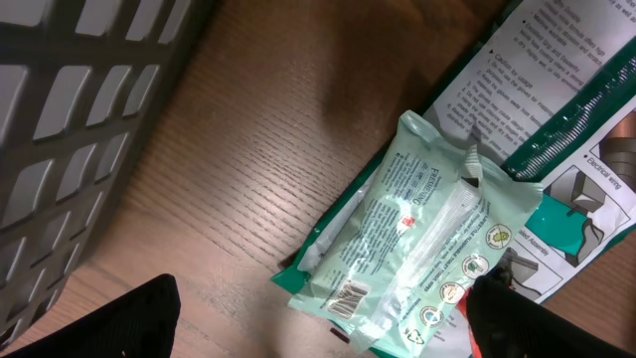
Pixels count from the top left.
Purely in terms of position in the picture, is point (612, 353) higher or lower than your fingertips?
In the picture, point (612, 353) appears lower than the fingertips.

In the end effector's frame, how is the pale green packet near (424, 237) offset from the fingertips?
You'd move 5.4 cm to the right, 2.7 cm down and 6.5 cm forward.

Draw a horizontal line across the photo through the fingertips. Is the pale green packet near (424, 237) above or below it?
The pale green packet near (424, 237) appears above the fingertips in the photo.

